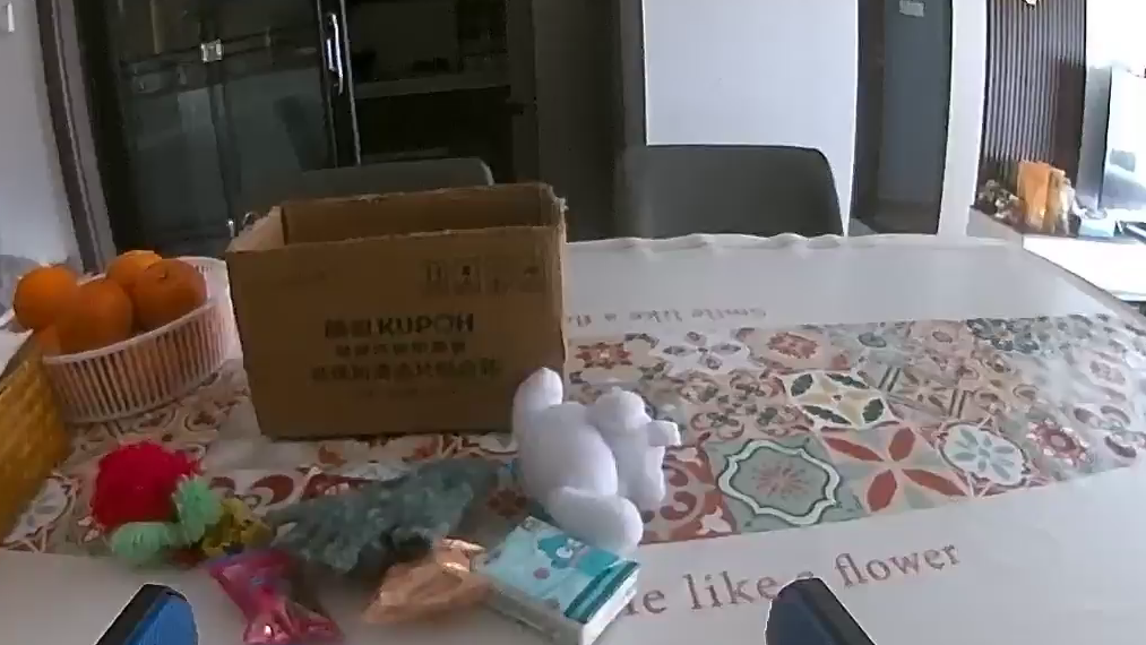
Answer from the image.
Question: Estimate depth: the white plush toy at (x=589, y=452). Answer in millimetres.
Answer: 394

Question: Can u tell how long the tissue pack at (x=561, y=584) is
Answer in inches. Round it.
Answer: 3

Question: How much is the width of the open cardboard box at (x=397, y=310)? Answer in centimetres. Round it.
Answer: 23

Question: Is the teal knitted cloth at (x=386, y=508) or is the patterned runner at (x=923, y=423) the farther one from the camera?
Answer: patterned runner

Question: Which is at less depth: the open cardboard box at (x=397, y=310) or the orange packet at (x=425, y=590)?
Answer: orange packet

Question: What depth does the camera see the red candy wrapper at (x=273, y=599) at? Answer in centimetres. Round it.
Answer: 34

